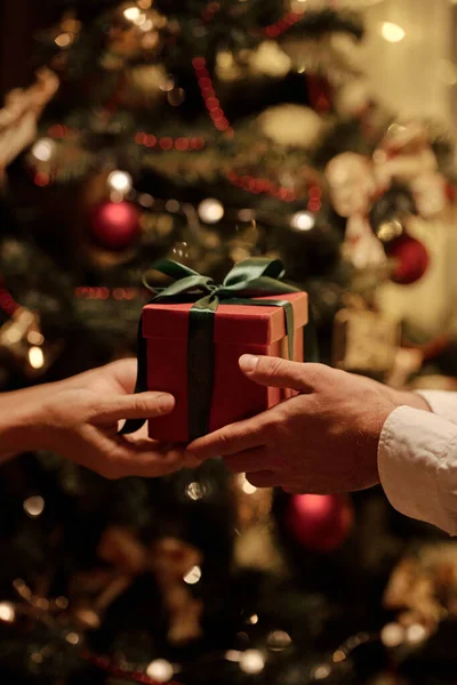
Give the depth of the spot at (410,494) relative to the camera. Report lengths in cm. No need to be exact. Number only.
75

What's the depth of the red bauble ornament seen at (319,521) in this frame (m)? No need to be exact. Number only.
1.05

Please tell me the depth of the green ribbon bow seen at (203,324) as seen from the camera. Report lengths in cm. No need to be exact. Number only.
77

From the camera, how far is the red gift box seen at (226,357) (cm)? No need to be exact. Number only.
78

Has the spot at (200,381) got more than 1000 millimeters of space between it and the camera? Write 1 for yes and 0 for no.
0

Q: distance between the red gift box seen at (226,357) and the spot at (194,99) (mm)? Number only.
418

